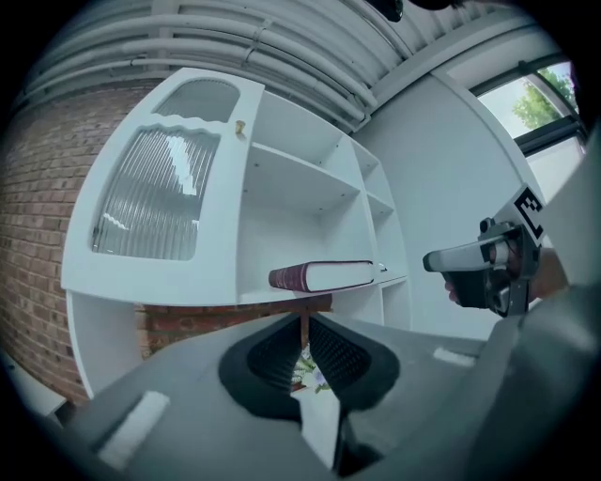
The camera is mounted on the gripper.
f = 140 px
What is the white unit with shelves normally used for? It is normally used for storing and displaying things.
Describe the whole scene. A white cabinet with open shelves and a ribbed glass door stands near a brick wall, and a thick dark red book lies on one of its shelves. A gripper with black fingers is in the foreground, and a hand holds another black device with a square marker on the right. White pipes run along the ceiling, and a window at the upper right shows green leaves outside.
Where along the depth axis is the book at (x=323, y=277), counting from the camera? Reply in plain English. Its depth is about 0.209 m.
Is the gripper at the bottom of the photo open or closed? Slightly open
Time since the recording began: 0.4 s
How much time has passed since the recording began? 0.4 s
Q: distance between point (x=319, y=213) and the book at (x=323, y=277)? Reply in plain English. Close to 0.464 m.
